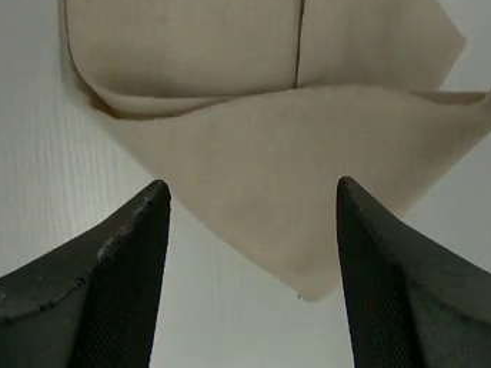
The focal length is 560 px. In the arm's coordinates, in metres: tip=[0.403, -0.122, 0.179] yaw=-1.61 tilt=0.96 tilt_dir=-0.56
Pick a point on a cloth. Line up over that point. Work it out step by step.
Cloth: at (263, 42)
Where the gripper would land: (62, 120)
Gap right in the picture ≈ 0.124 m
Gap up in the picture ≈ 0.041 m
Picture right, in the arm's axes = (cos(yaw), sin(yaw)) = (cos(-1.61), sin(-1.61)) = (-0.039, -0.999)
Picture up, in the arm's axes = (-sin(yaw), cos(yaw)) = (0.999, -0.039)
Move = gap right × picture right + gap up × picture up = 0.124 × (-0.039, -0.999) + 0.041 × (0.999, -0.039) = (0.036, -0.125) m
New position = tip + move = (0.403, -0.122) + (0.036, -0.125) = (0.439, -0.247) m
Length of the move = √(0.036² + (-0.125)²) = 0.130 m
Lined up before the move (within 0.02 m)? 0.130 ≥ 0.02, so no
